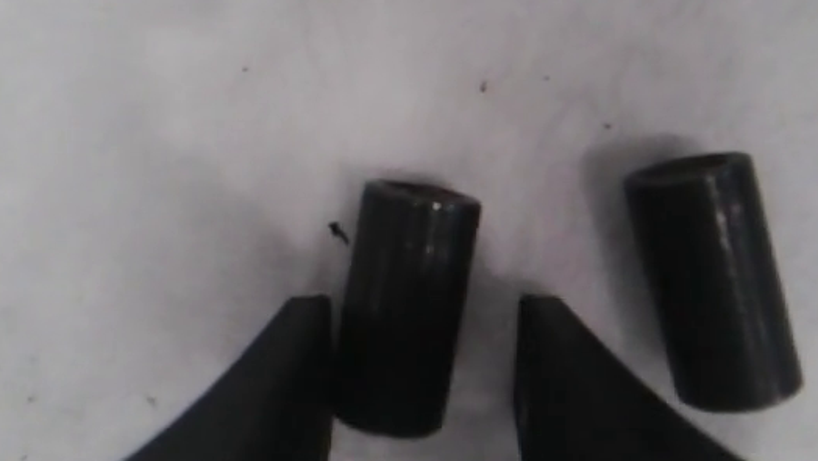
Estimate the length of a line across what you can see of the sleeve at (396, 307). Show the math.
Physical span: about 1.7 cm
Edges: (343, 298), (461, 319)
Apparent span = sqrt((461 - 343)^2 + (319 - 298)^2) = 120 px
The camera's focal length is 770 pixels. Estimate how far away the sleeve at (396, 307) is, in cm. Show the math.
Depth = focal length * physical span / apparent span = 770 * 1.7 / 120 = 10.9 cm
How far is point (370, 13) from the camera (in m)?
0.118
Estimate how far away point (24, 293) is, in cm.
12.0
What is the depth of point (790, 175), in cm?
12.0
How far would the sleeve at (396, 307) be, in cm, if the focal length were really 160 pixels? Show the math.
Depth = focal length * physical span / apparent span = 160 * 1.7 / 120 = 2.3 cm
